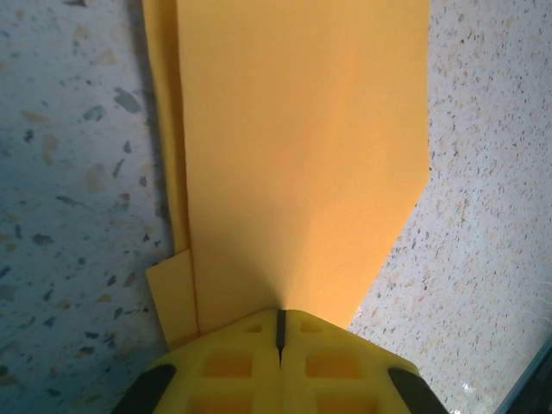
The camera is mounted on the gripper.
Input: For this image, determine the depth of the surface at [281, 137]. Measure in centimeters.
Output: The surface at [281, 137] has a depth from the camera of 7.9 centimeters.
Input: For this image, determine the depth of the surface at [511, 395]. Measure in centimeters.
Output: The surface at [511, 395] has a depth from the camera of 29.8 centimeters.
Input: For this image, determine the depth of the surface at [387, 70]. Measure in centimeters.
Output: The surface at [387, 70] has a depth from the camera of 9.9 centimeters.
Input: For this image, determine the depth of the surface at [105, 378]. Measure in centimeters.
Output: The surface at [105, 378] has a depth from the camera of 6.8 centimeters.
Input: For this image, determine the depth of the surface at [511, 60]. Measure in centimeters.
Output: The surface at [511, 60] has a depth from the camera of 15.4 centimeters.
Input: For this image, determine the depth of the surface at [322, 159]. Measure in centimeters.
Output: The surface at [322, 159] has a depth from the camera of 8.9 centimeters.
